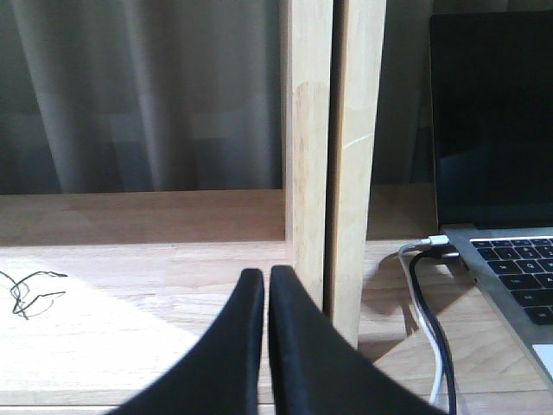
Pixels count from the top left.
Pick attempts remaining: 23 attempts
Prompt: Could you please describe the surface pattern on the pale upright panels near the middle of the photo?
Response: The upright panels have a light, natural wood grain.

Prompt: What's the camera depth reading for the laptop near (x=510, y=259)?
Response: about 0.380m

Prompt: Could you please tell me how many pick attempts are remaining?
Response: There are 23 pick attempts remaining.

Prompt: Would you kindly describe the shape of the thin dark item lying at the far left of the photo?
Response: It is an irregular tangle of thin, curving strands with loose ends.

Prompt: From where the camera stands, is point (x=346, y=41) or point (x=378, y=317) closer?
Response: point (x=346, y=41)

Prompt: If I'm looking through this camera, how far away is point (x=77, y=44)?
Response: about 0.537m

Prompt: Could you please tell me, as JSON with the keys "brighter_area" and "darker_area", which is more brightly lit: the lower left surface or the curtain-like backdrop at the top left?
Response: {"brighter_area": "lower left surface", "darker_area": "curtain-like backdrop at the top left"}

